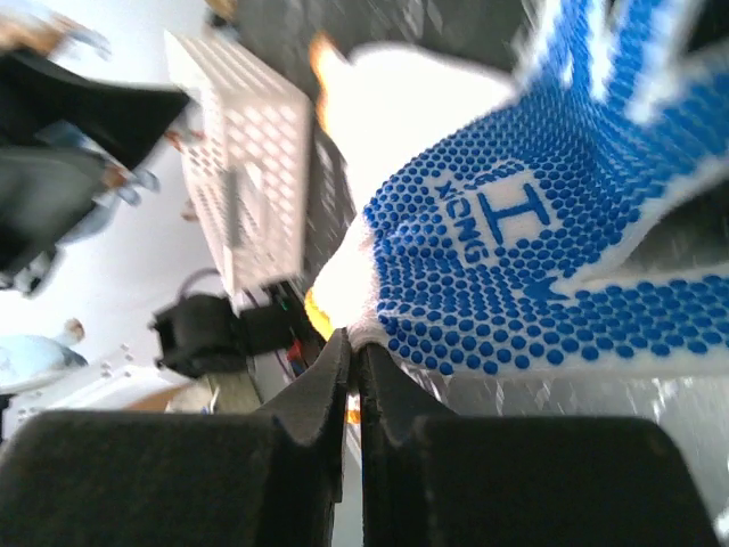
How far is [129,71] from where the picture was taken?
0.609 m

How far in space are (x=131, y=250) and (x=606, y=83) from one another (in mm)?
749

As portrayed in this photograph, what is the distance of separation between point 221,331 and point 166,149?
358 millimetres

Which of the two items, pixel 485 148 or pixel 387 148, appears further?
pixel 387 148

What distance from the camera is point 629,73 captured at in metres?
0.130

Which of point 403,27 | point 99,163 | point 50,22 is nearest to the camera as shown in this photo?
point 99,163

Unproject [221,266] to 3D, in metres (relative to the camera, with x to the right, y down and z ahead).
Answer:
(-0.162, -0.014, 0.504)

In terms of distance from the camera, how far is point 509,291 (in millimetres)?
130

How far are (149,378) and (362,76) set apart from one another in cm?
37.0

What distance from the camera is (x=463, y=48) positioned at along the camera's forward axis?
217 mm

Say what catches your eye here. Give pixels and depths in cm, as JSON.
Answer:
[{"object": "white lattice basket", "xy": [245, 160], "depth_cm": 38.8}, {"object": "blue-dotted glove", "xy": [535, 263], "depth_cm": 13.7}]

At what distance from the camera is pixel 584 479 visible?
30 mm

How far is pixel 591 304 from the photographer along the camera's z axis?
0.121 m

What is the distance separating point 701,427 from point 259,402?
2.673 feet

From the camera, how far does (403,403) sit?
0.082m

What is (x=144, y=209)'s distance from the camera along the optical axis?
708 mm

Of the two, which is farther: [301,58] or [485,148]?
[301,58]

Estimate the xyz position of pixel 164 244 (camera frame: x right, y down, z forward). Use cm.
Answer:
(-33.9, -5.7, 75.1)
